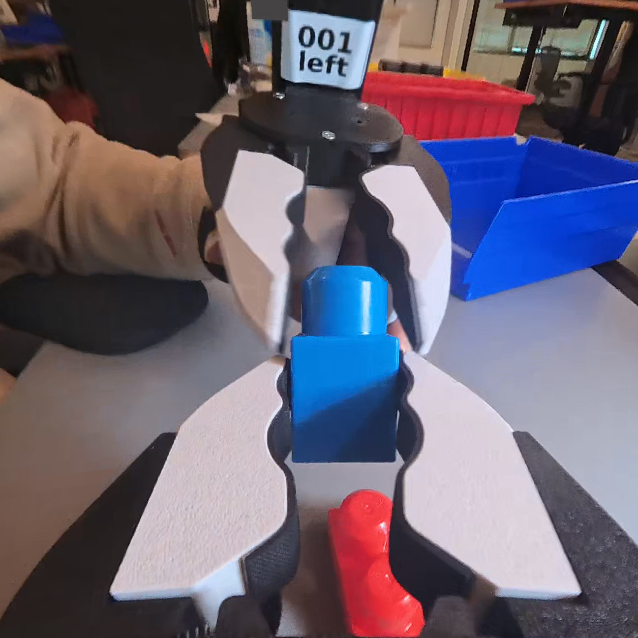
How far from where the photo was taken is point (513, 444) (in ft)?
0.276

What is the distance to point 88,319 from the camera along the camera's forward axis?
0.335 metres

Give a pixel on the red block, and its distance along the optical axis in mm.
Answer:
(372, 569), 147 mm

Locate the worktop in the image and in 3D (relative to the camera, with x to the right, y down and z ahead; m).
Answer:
(624, 426), at (0.219, 0.078, 0.269)

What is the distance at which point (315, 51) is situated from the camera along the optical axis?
0.204 meters

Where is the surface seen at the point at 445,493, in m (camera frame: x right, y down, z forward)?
(0.024, 0.034, 0.072)

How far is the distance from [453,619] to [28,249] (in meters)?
0.418

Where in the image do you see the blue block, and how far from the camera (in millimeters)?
[342, 404], 115 millimeters

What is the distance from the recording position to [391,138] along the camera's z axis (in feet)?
0.635

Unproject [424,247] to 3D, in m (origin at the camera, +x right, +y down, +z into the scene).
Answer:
(0.037, -0.023, 0.145)

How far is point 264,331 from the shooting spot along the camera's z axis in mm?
122

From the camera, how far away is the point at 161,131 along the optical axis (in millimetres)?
1236

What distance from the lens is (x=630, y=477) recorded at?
0.759ft

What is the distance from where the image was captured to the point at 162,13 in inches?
50.33
